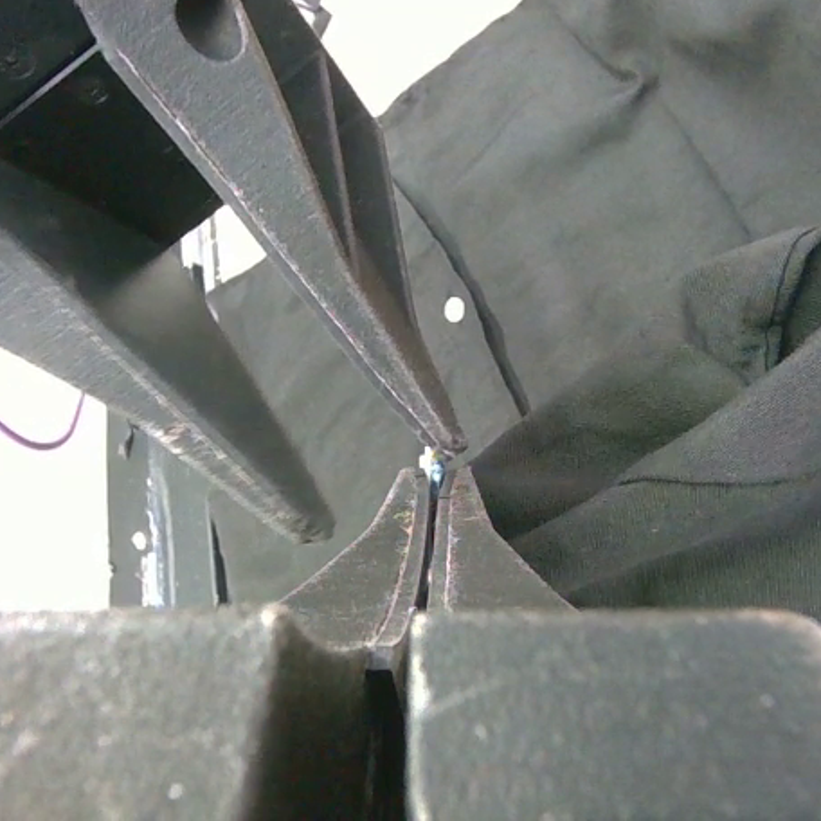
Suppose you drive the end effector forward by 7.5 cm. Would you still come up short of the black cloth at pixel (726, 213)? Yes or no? Yes.
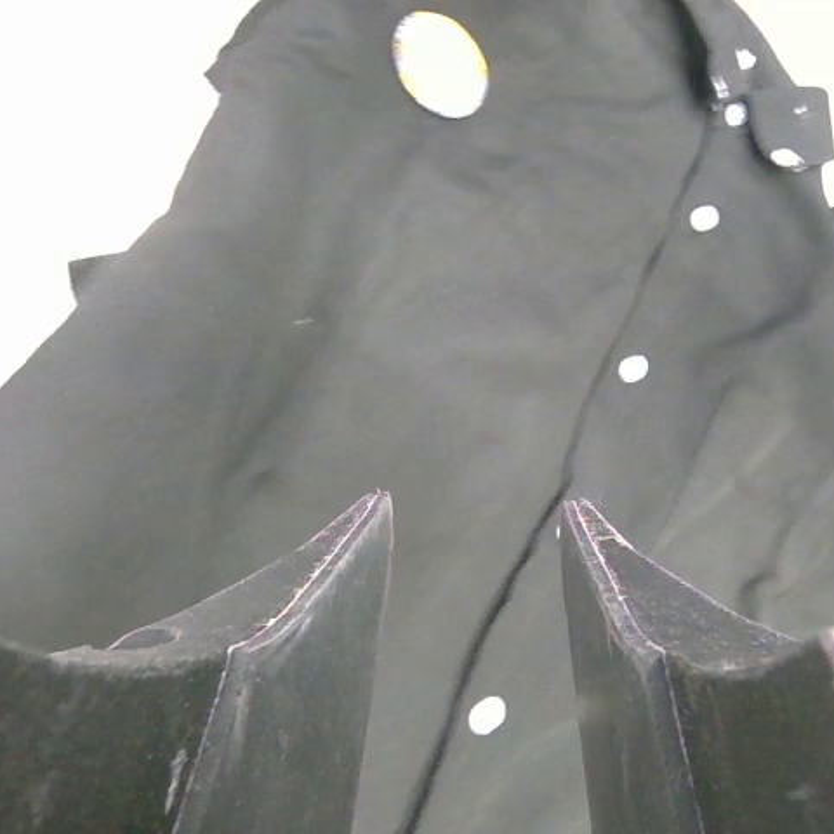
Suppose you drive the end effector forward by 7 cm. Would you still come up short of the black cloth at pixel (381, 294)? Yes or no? Yes.
